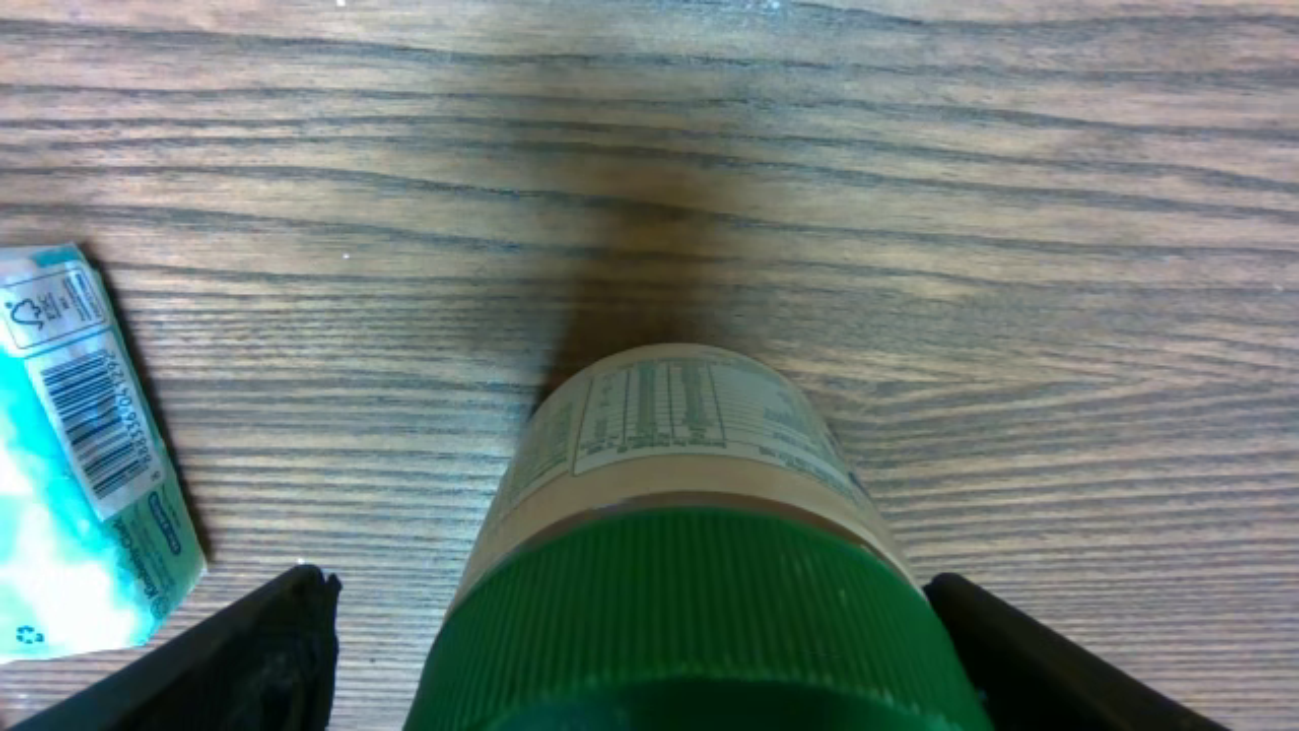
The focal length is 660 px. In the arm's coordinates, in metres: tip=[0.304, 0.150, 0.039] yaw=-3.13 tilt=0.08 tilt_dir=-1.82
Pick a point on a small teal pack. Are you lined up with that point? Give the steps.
Small teal pack: at (102, 555)
Where the gripper would land: (639, 454)
Gap right in the picture ≈ -0.099 m
Gap up in the picture ≈ -0.010 m
Picture right, in the arm's axes = (cos(yaw), sin(yaw)) = (cos(-3.13), sin(-3.13)) = (-1.000, -0.012)
Picture up, in the arm's axes = (-sin(yaw), cos(yaw)) = (0.012, -1.000)
Move = gap right × picture right + gap up × picture up = -0.099 × (-1.000, -0.012) + (-0.010) × (0.012, -1.000) = (0.099, 0.011) m
Target = tip + move = (0.304, 0.150) + (0.099, 0.011) = (0.403, 0.161) m
Length of the move = √(0.099² + 0.011²) = 0.100 m
Lined up (within 0.02 m)? 0.100 ≥ 0.02, so no
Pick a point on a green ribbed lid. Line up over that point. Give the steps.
Green ribbed lid: at (687, 618)
Where the gripper would land: (639, 454)
Gap right in the picture ≈ 0.003 m
Gap up in the picture ≈ 0.022 m (as if seen from straight overhead; perspective puts the point's pixel below the landing spot)
Picture right, in the arm's axes = (cos(yaw), sin(yaw)) = (cos(-3.13), sin(-3.13)) = (-1.000, -0.012)
Picture up, in the arm's axes = (-sin(yaw), cos(yaw)) = (0.012, -1.000)
Move = gap right × picture right + gap up × picture up = 0.003 × (-1.000, -0.012) + 0.022 × (0.012, -1.000) = (-0.003, -0.022) m
Target = tip + move = (0.304, 0.150) + (-0.003, -0.022) = (0.301, 0.128) m
Length of the move = √((-0.003)² + (-0.022)²) = 0.022 m
Lined up already (within 0.02 m)? 0.022 ≥ 0.02, so no
